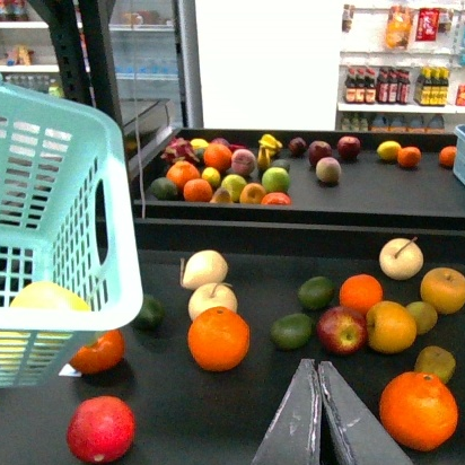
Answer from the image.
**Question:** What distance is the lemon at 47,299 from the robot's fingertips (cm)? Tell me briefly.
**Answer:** Something like 39.8 cm.

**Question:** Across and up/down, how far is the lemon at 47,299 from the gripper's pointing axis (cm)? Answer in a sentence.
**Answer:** Go 22.7 cm left and 16.4 cm down.

